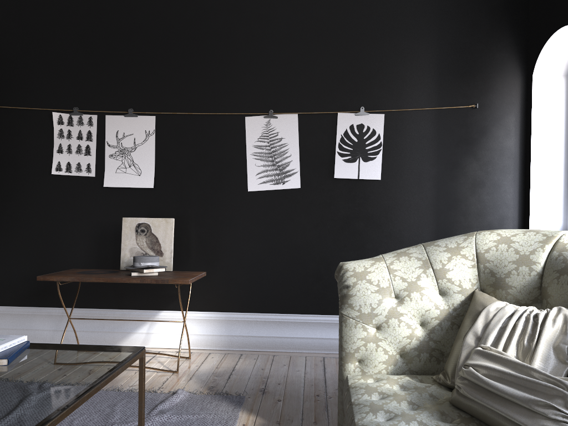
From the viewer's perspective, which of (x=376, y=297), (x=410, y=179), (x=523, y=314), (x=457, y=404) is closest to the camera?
(x=457, y=404)

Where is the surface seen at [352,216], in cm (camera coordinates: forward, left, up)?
(429, -60, 6)

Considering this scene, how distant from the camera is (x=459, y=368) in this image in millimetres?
2064

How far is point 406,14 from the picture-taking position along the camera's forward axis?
167 inches

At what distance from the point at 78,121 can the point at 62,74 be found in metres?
0.45

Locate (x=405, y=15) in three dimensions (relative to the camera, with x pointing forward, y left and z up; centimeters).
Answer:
(425, -105, 179)

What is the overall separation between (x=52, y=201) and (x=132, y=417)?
7.94 feet

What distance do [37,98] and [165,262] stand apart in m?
1.95

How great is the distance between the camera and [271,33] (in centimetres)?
432

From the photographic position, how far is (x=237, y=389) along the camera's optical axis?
3344 millimetres

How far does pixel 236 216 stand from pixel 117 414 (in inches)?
77.4

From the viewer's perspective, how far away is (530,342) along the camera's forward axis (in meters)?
1.93

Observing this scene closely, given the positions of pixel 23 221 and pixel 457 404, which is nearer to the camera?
pixel 457 404

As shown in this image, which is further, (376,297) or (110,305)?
(110,305)

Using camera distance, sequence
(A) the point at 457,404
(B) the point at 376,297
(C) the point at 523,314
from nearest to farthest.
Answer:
1. (A) the point at 457,404
2. (C) the point at 523,314
3. (B) the point at 376,297

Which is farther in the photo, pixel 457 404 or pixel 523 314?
pixel 523 314

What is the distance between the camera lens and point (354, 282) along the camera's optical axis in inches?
98.2

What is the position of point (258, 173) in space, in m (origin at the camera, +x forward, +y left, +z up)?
(4.34, 0.23, 0.43)

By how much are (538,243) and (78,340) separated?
11.5ft

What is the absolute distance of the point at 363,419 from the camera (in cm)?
183

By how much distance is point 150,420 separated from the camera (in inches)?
109

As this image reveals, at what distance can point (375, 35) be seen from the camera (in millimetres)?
4269

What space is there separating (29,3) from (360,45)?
9.87 feet
